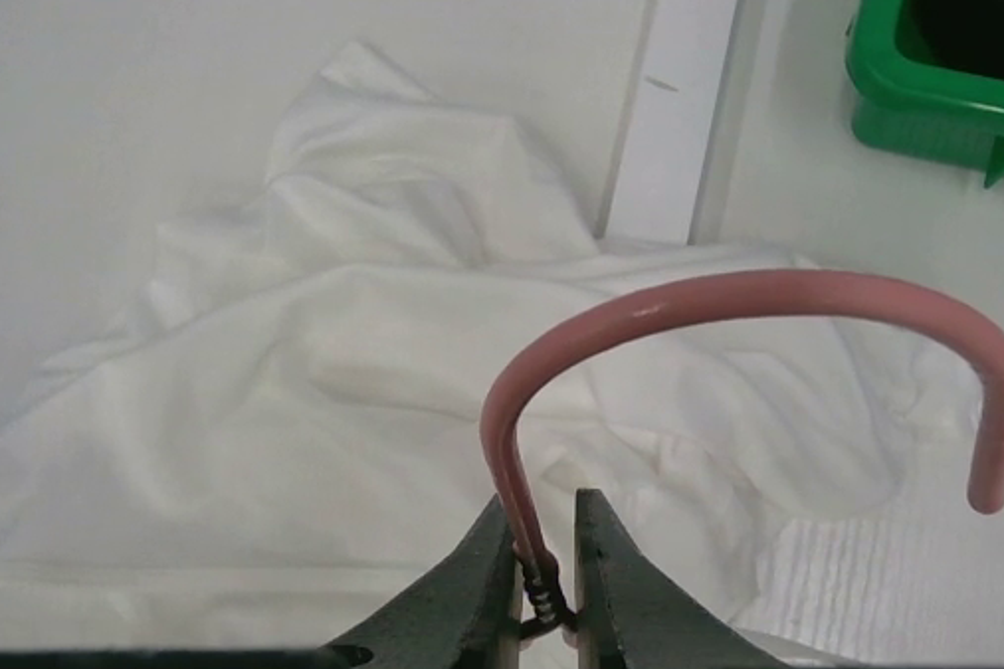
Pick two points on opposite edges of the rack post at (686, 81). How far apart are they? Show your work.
Physical size ≈ 3.0 cm
Edges: (638, 72), (720, 89)
Size in the image = √((720 − 638)² + (89 − 72)²) = 84 px
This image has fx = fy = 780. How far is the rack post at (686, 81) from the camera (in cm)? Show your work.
Distance = focal length × physical size ÷ size in the image = 780 × 3.0 ÷ 84 = 27.9 cm
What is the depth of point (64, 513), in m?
0.29
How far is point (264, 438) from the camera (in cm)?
28.7
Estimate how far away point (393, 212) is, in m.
0.27
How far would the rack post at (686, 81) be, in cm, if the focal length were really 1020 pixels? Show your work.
Distance = focal length × physical size ÷ size in the image = 1020 × 3.0 ÷ 84 = 36.4 cm
